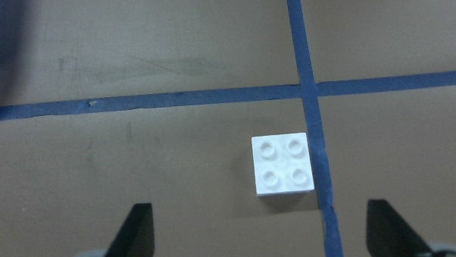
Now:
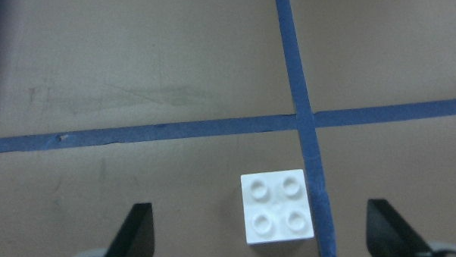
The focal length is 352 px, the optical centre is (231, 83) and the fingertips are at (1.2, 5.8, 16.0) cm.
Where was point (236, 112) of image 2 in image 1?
[247, 82]
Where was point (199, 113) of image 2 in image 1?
[213, 82]
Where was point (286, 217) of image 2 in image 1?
[291, 172]
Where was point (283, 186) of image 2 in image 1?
[288, 146]
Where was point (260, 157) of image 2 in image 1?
[268, 121]
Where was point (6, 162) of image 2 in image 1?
[43, 124]
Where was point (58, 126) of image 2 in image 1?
[87, 93]
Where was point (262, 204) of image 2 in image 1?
[270, 161]
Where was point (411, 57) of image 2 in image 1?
[408, 32]
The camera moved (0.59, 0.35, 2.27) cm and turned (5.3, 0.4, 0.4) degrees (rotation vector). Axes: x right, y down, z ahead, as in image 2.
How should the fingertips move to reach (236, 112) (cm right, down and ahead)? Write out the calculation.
In image 1: (247, 82)
Lens distortion: small
With the camera's turn undone = (247, 82) rotated by (-5.3, -0.4, -0.4) degrees = (245, 115)
Parallax in x = 245 - 236 = 9 px, too small to triangulate
Estimated depth ≈ 21.6 cm
Right of the camera = (x - centre x) * depth / focal length = (236 - 231) * 21.6 / 352 = 0.3 cm
Down from the camera = (y - centre y) * depth / focal length = (112 - 83) * 21.6 / 352 = 1.8 cm
From the fingertips = (right, down, depth) - fingertips = (0.3, 1.8, 21.6) - (1.2, 5.8, 16.0) = (-0.9, -4.0, 5.6) cm
Between the fingers? no
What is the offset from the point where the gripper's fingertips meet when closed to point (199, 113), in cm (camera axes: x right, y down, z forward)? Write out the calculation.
In image 1: (213, 82)
Lens distortion: small
With the camera's turn undone = (213, 82) rotated by (-5.3, -0.4, -0.4) degrees = (211, 115)
Parallax in x = 211 - 199 = 12 px
Pixels from centre = 211 - 231 = -20 px
Depth = (focal length * move right - pixels from centre * move ahead) / parallax = (352 * 0.59 - (-20) * 2.27) / 12 = (207.68 - (-45.4)) / 12 = 253.08 / 12 = 21.1 cm
Right of the camera = (x - centre x) * depth / focal length = (199 - 231) * 21.1 / 352 = -1.9 cm
Down from the camera = (y - centre y) * depth / focal length = (113 - 83) * 21.1 / 352 = 1.8 cm
From the fingertips = (right, down, depth) - fingertips = (-1.9, 1.8, 21.1) - (1.2, 5.8, 16.0) = (-3.1, -4.0, 5.1) cm
Between the fingers? no
